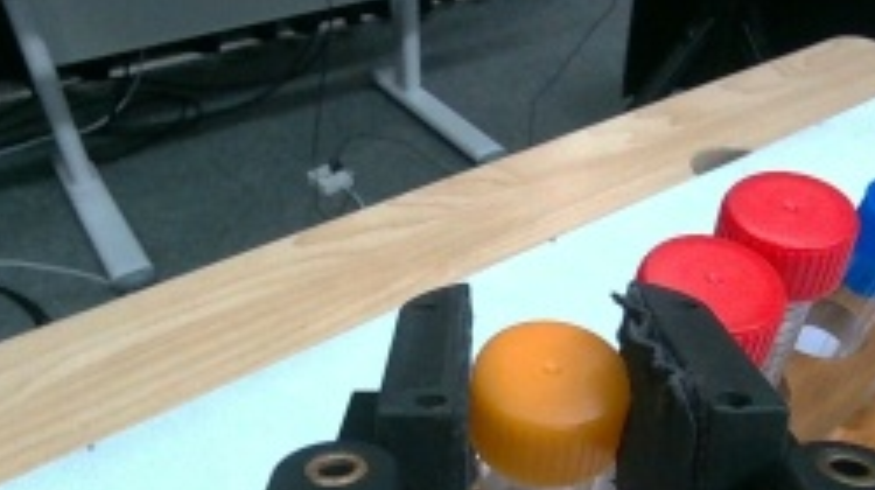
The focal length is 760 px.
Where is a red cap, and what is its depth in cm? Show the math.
Position in the image: (789, 215)
Edges: (744, 184), (842, 268)
Apparent span = sqrt((842 - 744)**2 + (268 - 184)**2) = 129 px
Actual span ~ 2.0 cm
Depth = focal length * actual span / apparent span = 760 * 2.0 / 129 = 11.8 cm
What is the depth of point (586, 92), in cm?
184.4
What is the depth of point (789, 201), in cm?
11.9
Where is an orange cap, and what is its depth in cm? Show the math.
Position in the image: (551, 386)
Edges: (549, 323), (549, 484)
Apparent span = 484 - 323 = 161 px
Actual span ~ 2.0 cm
Depth = focal length * actual span / apparent span = 760 * 2.0 / 161 = 9.4 cm
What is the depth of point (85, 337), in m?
0.313
